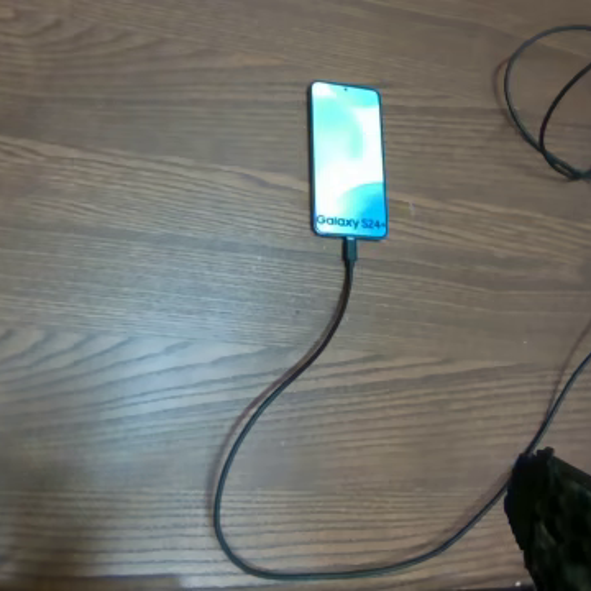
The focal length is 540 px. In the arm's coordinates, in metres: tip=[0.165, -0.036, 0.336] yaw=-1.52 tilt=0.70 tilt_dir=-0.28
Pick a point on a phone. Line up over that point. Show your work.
Phone: at (350, 202)
Going straight down, the gripper lands at: (113, 422)
Error right in the picture ≈ 0.208 m
Error up in the picture ≈ 0.205 m
Picture right, in the arm's axes = (cos(yaw), sin(yaw)) = (cos(-1.52), sin(-1.52)) = (0.051, -0.999)
Picture up, in the arm's axes = (-sin(yaw), cos(yaw)) = (0.999, 0.051)
Move = error right * picture right + error up * picture up = 0.208 * (0.051, -0.999) + 0.205 * (0.999, 0.051) = (0.215, -0.197) m
New position = tip + move = (0.165, -0.036) + (0.215, -0.197) = (0.380, -0.233) m
Distance to move = sqrt(0.215^2 + (-0.197)^2) = 0.292 m
Already lined up (within 0.02 m)? 0.292 >= 0.02, so no
